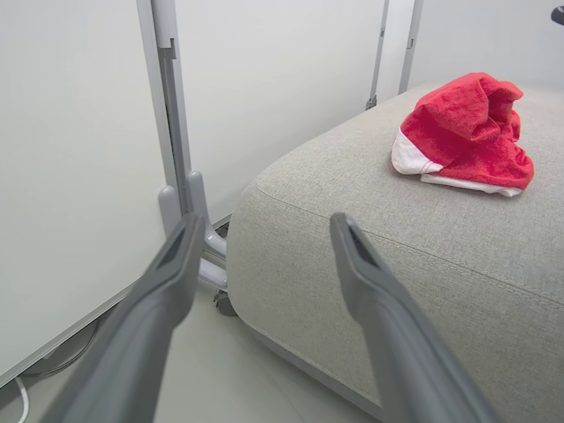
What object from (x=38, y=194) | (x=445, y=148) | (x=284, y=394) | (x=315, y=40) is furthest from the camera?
(x=315, y=40)

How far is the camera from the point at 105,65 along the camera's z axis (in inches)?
18.63

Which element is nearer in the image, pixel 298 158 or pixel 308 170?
pixel 308 170

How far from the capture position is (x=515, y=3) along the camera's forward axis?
3.356 feet

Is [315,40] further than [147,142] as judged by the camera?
Yes

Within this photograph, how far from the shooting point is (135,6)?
48.3 centimetres

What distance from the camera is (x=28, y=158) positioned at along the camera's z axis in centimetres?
42.5

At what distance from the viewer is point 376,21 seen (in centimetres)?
127.4

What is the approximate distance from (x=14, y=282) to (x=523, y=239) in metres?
0.632

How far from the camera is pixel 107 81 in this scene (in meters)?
0.482

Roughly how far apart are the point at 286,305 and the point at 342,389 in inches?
5.69

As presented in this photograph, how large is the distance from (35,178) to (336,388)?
512mm

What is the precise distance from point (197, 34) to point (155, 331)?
64.9cm

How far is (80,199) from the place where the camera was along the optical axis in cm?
50.3

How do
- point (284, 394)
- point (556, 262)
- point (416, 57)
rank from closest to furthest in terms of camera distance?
point (556, 262), point (284, 394), point (416, 57)

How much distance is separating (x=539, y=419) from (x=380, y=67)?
56.54 inches

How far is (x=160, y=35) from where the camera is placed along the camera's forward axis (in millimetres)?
540

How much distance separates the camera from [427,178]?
1.282ft

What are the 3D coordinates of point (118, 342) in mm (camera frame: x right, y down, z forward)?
(-32, 26, 64)

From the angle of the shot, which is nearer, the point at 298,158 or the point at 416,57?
the point at 298,158

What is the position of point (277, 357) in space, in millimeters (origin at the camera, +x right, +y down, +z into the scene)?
(-8, 264, 603)

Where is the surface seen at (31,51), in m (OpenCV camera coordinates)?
(-0.314, -0.200, 0.389)

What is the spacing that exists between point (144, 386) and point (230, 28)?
728 millimetres
